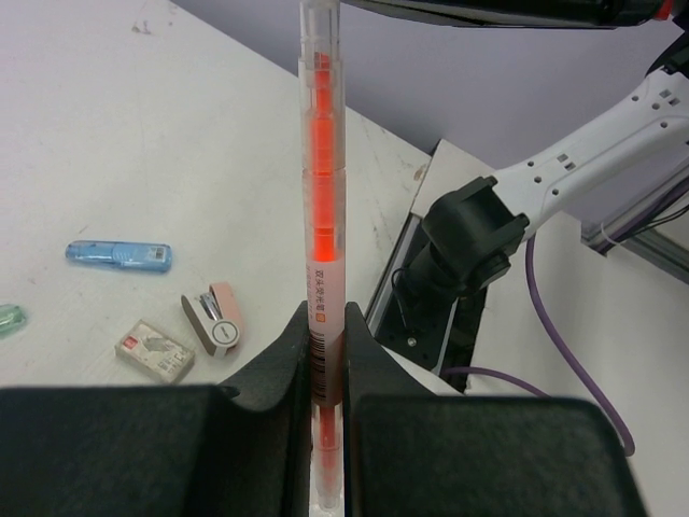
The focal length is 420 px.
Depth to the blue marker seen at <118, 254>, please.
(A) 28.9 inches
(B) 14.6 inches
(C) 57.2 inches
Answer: B
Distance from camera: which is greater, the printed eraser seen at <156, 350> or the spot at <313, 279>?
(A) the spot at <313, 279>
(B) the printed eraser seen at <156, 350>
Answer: B
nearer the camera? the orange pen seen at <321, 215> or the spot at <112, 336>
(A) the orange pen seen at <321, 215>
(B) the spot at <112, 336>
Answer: A
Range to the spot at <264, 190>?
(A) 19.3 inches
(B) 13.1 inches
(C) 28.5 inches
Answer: A
